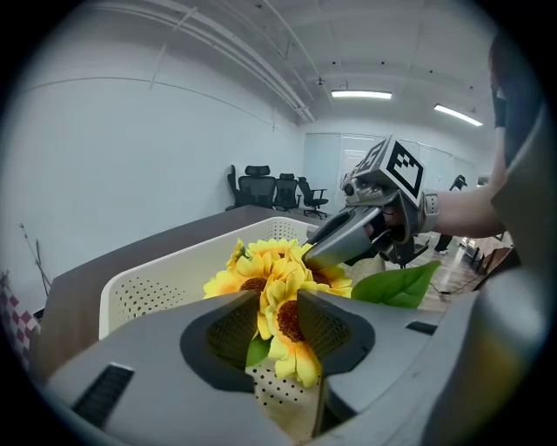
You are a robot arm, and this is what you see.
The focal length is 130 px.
Of the two, the point at 279,173 and the point at 266,138, which is closest to the camera? Going with the point at 266,138.
Of the two, the point at 238,234 and the point at 175,218, which is closest to the camera? Going with the point at 238,234.
Of the two, the point at 238,146 and the point at 338,181, which is closest to the camera? Going with the point at 238,146.
From this vantage point, how far off is the point at 346,144? That's 2.88 meters.
how far apart the point at 266,138 and the point at 346,144 I get 2.11 meters.
Find the distance between the point at 279,173 and the point at 238,234. About 2.96 meters apart.
